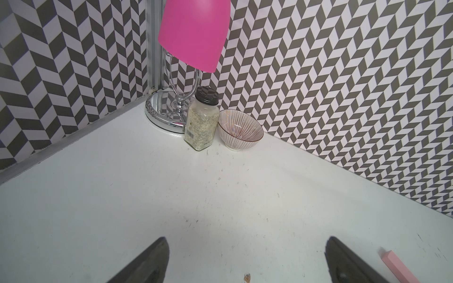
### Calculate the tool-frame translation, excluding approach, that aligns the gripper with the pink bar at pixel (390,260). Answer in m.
0.305 metres to the right / 0.238 metres down

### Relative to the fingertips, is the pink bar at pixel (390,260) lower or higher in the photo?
lower

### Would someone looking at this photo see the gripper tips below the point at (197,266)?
no

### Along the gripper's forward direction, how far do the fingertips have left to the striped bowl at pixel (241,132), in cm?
33.6 centimetres

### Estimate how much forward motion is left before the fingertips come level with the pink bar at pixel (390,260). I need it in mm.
135 millimetres

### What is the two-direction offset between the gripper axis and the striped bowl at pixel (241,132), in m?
0.001 metres to the right / 0.049 metres down

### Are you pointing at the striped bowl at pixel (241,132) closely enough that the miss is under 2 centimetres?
no

